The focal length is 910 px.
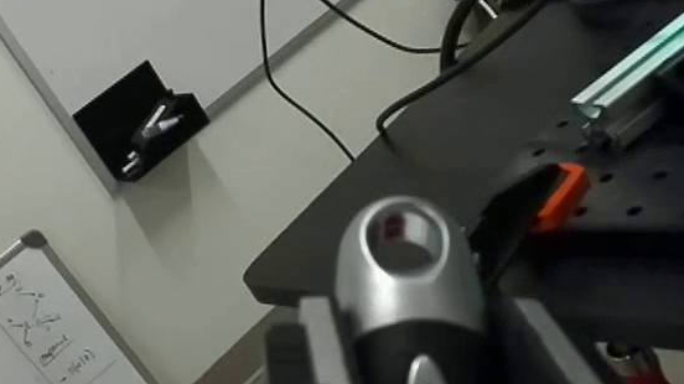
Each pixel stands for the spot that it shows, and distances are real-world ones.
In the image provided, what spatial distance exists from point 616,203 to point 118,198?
1.411 meters

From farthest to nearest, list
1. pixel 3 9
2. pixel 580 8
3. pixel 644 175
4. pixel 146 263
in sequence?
pixel 146 263 > pixel 3 9 > pixel 580 8 > pixel 644 175

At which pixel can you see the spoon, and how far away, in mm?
(408, 362), 151 mm

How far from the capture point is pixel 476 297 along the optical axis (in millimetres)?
166

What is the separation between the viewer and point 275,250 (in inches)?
22.55

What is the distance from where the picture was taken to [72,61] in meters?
1.644

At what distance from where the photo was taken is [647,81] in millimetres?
451

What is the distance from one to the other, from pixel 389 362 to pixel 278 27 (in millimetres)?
1778

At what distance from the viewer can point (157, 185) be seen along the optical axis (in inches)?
69.36

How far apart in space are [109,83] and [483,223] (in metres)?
1.400

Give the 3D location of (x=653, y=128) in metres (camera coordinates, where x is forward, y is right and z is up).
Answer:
(0.457, 0.148, 0.030)

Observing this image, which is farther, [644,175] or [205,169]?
[205,169]

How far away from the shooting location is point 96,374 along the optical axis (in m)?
1.693

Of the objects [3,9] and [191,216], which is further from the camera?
[191,216]

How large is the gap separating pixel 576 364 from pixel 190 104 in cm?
165.2

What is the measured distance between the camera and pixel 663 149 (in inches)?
17.21

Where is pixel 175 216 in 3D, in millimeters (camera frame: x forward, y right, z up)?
(1790, -333, -48)

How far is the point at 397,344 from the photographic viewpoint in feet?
0.502
